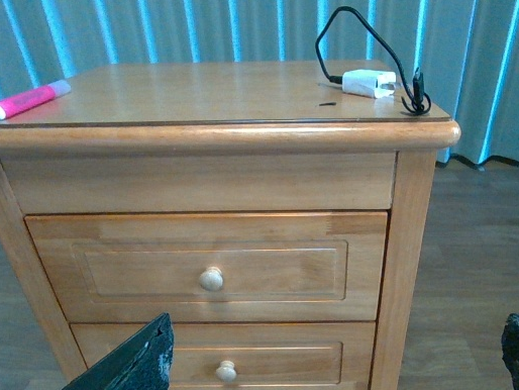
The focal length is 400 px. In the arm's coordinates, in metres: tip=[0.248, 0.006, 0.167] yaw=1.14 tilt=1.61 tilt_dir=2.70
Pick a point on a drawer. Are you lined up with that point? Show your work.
Drawer: at (213, 268)
Where the gripper would land if lowered straight down: below the image
Error right in the image ≈ -0.104 m
Error up in the image ≈ 0.289 m
Image right, in the arm's axes = (cos(yaw), sin(yaw)) = (cos(1.14), sin(1.14)) = (0.418, 0.909)
Image up, in the arm's axes = (-sin(yaw), cos(yaw)) = (-0.909, 0.418)
Move = error right × image right + error up × image up = -0.104 × (0.418, 0.909) + 0.289 × (-0.909, 0.418) = (-0.306, 0.026) m
Target = tip + move = (0.248, 0.006) + (-0.306, 0.026) = (-0.058, 0.032) m
Distance to move = √((-0.306)² + 0.026²) = 0.307 m
Lined up (within 0.02 m)? 0.307 ≥ 0.02, so no
